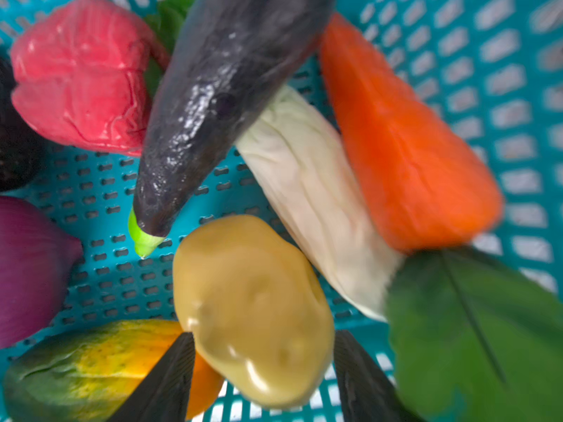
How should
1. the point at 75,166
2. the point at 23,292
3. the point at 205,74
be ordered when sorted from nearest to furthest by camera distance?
1. the point at 205,74
2. the point at 23,292
3. the point at 75,166

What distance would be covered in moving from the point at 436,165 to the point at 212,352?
11.3 centimetres

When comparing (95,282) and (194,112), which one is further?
(95,282)

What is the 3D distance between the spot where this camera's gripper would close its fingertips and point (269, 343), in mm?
4

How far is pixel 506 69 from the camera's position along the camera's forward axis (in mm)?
88

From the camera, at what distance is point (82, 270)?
15.2cm

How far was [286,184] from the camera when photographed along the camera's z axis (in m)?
0.114

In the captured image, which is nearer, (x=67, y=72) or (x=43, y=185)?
(x=67, y=72)

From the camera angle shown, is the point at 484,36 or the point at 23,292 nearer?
the point at 484,36

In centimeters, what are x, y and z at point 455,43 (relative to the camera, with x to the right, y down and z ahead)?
(7.0, -6.4, 10.0)

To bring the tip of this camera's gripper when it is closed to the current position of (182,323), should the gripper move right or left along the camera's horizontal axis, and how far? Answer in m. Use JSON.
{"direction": "left", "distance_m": 0.035}

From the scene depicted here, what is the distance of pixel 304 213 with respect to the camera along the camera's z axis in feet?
0.371

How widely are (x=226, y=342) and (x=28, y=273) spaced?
0.375 feet

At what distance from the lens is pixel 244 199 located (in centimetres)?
15.1

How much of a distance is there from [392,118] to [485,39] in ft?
0.124

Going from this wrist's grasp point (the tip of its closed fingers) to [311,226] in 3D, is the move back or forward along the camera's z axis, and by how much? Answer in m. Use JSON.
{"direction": "forward", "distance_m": 0.019}

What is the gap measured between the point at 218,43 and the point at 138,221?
0.272 feet

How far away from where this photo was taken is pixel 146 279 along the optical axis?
0.154m

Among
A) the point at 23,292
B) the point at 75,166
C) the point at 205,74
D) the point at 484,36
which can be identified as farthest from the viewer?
the point at 75,166

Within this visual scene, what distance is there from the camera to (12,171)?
11.6cm

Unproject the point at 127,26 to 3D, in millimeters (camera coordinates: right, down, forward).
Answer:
(-64, -72, 94)

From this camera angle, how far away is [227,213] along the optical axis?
0.498 feet

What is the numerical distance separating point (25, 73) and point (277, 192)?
0.403 feet

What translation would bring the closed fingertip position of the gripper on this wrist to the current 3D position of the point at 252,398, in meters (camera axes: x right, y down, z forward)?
(-0.004, 0.021, 0.001)

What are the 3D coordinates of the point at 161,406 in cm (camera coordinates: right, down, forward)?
(-3.3, 5.0, 6.3)

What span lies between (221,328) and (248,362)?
0.016 metres

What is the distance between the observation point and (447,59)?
4.11 inches
